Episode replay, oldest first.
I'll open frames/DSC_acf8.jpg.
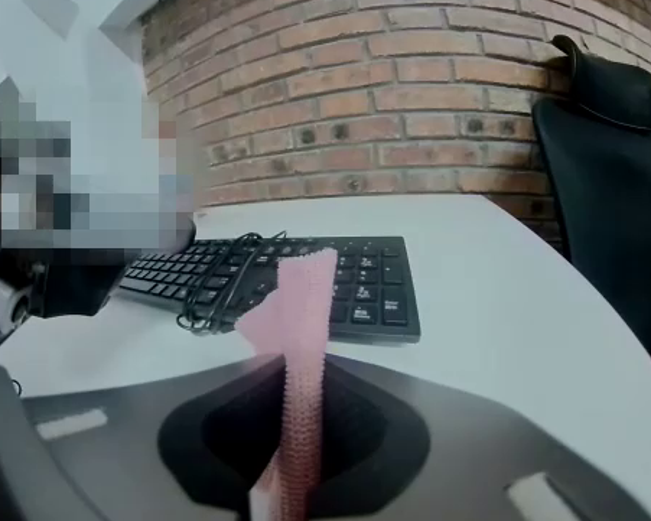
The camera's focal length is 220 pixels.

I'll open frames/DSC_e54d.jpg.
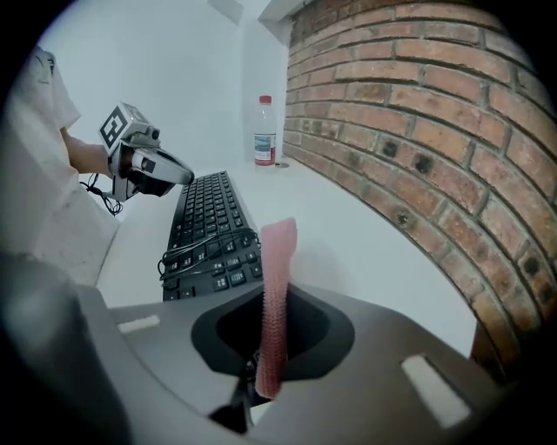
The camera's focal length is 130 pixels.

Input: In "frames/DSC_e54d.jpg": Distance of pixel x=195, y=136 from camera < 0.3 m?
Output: no
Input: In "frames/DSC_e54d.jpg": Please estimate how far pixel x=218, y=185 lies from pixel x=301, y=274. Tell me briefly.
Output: They're about 0.258 m apart.
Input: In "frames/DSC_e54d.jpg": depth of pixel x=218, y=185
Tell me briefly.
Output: Maybe 0.284 m.
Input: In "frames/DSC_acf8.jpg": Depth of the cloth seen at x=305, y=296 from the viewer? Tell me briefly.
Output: 0.095 m.
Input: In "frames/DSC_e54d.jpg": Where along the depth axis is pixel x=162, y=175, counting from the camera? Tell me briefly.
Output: Pixel x=162, y=175 sits about 0.157 m away.
